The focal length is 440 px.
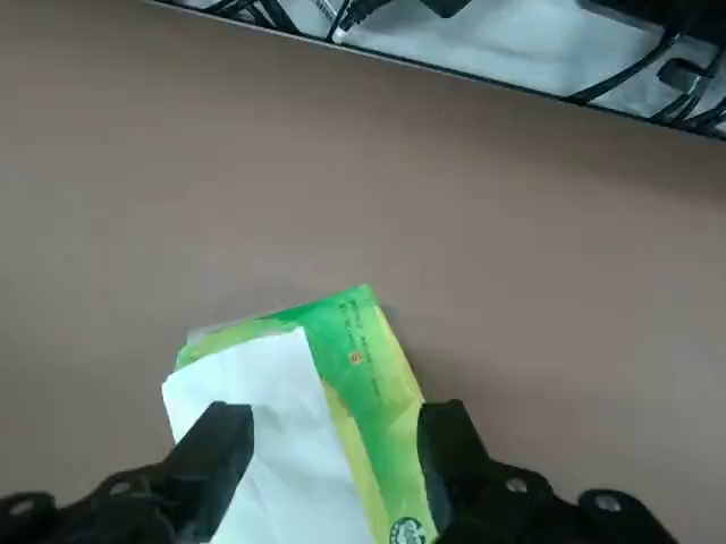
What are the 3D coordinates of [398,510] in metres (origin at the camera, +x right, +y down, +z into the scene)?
(0.014, 0.100, 0.187)

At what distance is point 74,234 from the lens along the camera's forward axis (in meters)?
0.261

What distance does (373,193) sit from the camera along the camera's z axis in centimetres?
26.8

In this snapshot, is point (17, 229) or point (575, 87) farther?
point (575, 87)

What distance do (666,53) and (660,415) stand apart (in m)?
0.217

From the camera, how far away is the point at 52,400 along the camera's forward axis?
247 millimetres

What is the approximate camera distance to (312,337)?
7.69 inches

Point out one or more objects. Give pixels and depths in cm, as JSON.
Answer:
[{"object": "pack", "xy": [328, 375], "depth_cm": 19.6}]

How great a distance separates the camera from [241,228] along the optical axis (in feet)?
0.864

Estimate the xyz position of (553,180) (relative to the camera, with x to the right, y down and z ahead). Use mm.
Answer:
(115, -60, 271)

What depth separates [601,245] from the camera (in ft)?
0.869

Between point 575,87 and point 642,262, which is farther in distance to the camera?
point 575,87

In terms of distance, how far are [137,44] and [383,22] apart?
16.0 cm

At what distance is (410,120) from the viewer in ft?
0.903

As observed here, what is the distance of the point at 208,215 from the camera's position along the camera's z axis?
26.4 cm

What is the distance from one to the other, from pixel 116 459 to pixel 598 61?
1.268 feet

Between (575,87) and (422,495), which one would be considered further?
(575,87)

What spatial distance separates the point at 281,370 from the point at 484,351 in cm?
12.7
